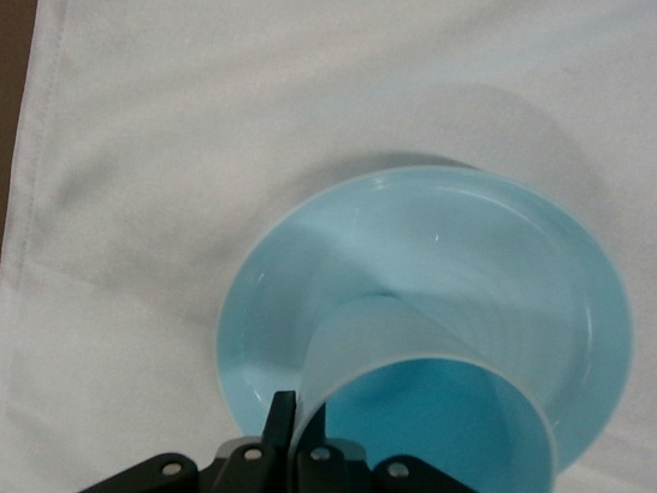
Along the viewing direction, how far away is the spot at pixel (x=576, y=272)?
Seen from the camera, the spot at pixel (x=576, y=272) lies at a depth of 20.4 centimeters.
Estimate the distance between the camera and the spot at pixel (x=88, y=314).
In camera coordinates, the spot at pixel (x=88, y=314) has a depth of 23.1 centimeters.
In this picture, how far from the camera is the spot at pixel (x=217, y=161)?
The spot at pixel (x=217, y=161) has a depth from the camera of 20.1 centimeters.
depth from camera for the spot at pixel (x=449, y=318)
The spot at pixel (x=449, y=318) sits 21.6 centimeters from the camera.
Checking: how far is the spot at pixel (x=353, y=140) from my camera right now?
Along the camera's viewing axis, the spot at pixel (x=353, y=140) is 19.5 centimeters out.
